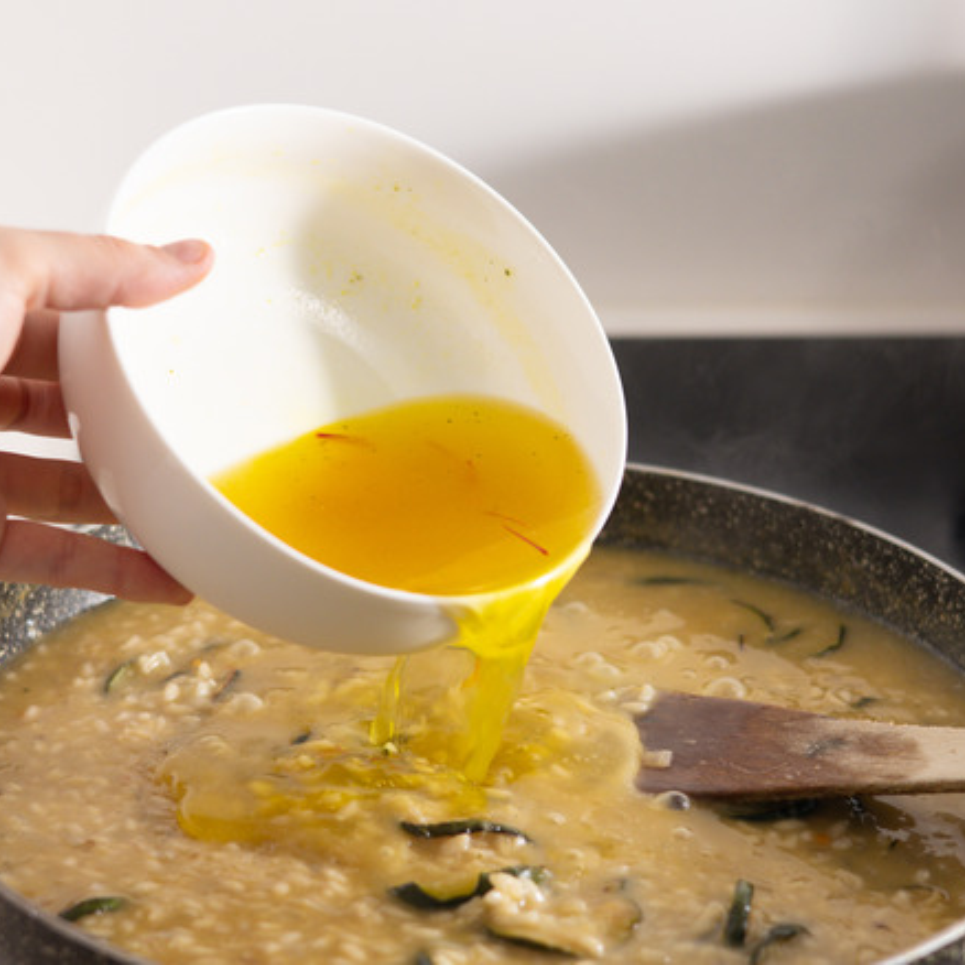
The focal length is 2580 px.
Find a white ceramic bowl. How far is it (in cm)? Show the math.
Location: (316, 344)
Edge pixels: (113, 507), (501, 199)
Size in pixels = sqrt((501 - 113)**2 + (507 - 199)**2) = 495 px
Physical size ~ 11.2 cm
Depth = focal length * physical size / size in pixels = 2580 * 11.2 / 495 = 58.4 cm
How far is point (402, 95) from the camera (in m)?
0.823
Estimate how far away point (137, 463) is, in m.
0.509
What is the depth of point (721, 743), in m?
0.585
